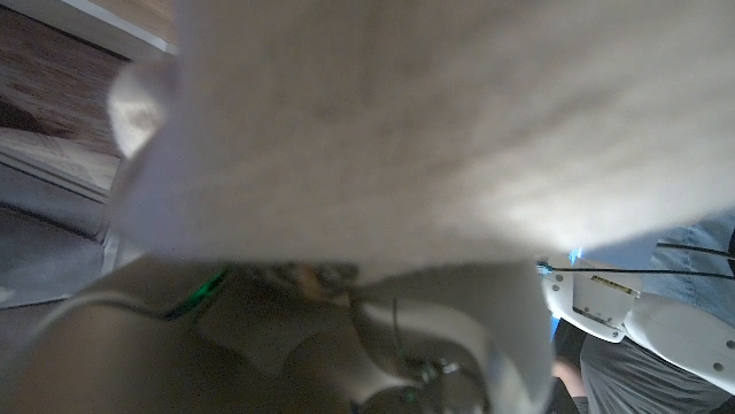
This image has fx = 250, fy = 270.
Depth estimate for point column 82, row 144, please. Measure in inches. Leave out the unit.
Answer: 14.7
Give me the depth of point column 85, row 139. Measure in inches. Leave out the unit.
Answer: 14.7
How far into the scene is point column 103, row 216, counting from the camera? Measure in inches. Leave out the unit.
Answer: 15.4
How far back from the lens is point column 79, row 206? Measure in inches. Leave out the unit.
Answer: 14.8
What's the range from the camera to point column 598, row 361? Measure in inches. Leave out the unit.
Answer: 39.9
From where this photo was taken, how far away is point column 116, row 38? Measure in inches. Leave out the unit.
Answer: 15.5
